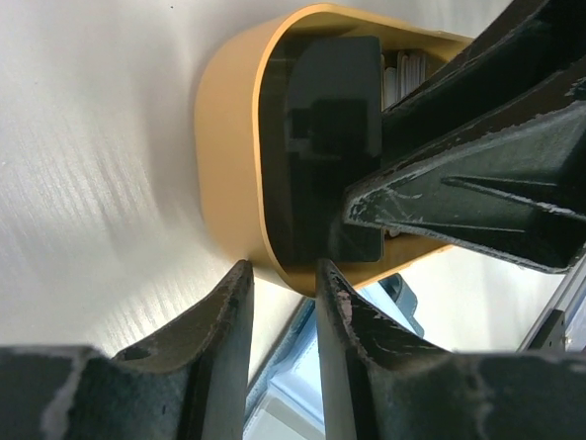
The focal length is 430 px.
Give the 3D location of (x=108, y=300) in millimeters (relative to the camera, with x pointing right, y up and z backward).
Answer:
(-62, -27, -143)

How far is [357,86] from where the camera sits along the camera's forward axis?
156mm

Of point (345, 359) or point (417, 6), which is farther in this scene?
point (417, 6)

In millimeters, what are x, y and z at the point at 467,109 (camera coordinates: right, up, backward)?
(65, 41, -158)

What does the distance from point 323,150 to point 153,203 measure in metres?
0.07

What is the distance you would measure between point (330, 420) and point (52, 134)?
0.11 meters

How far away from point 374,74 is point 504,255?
0.08 m

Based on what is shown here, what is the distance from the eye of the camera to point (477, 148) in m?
0.13

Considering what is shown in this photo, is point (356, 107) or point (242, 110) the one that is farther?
point (356, 107)

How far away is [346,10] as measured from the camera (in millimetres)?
143

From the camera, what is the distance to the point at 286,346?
0.20 metres

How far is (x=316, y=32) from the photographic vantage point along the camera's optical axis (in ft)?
0.52

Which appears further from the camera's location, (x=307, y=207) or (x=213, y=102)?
(x=307, y=207)

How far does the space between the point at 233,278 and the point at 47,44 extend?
3.43 inches

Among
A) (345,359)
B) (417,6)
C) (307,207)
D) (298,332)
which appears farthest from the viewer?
(417,6)

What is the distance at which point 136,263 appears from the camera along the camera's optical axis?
0.486 ft

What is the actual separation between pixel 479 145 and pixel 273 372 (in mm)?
128

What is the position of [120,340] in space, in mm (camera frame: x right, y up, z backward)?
(-60, -42, -147)

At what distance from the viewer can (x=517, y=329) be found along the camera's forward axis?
1.357 feet

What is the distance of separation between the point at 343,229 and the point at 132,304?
0.08 metres

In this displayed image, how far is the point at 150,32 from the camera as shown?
0.466 ft

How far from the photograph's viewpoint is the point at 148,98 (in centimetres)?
14.4

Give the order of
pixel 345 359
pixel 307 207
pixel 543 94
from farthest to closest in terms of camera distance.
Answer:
pixel 307 207
pixel 543 94
pixel 345 359
